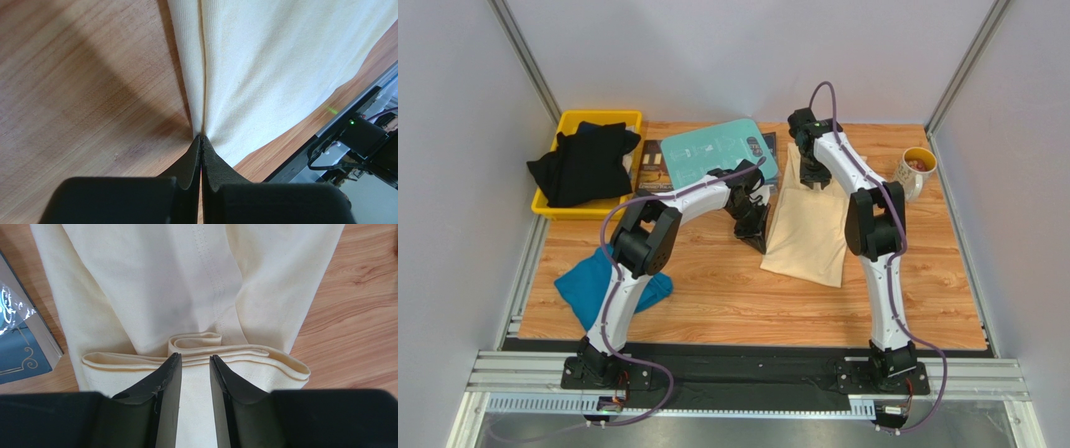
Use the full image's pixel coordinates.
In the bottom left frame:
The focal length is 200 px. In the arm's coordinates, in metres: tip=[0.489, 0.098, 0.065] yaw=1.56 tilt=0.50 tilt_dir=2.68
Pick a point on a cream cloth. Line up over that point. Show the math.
Cream cloth: pixel (163, 285)
Going straight down, the gripper lands at: (187, 339)
Gap right in the picture ≈ -0.017 m
Gap up in the picture ≈ 0.049 m
Picture right, in the arm's axes = (cos(yaw), sin(yaw)) = (cos(1.56), sin(1.56)) = (0.011, 1.000)
Picture up, in the arm's axes = (-sin(yaw), cos(yaw)) = (-1.000, 0.011)
Move = gap right × picture right + gap up × picture up = -0.017 × (0.011, 1.000) + 0.049 × (-1.000, 0.011) = (-0.049, -0.016) m
Goal = tip + move = (0.489, 0.098) + (-0.049, -0.016) = (0.440, 0.082) m
Distance to move = √((-0.049)² + (-0.016)²) = 0.052 m
Lined up before moving (within 0.02 m)? 0.052 ≥ 0.02, so no
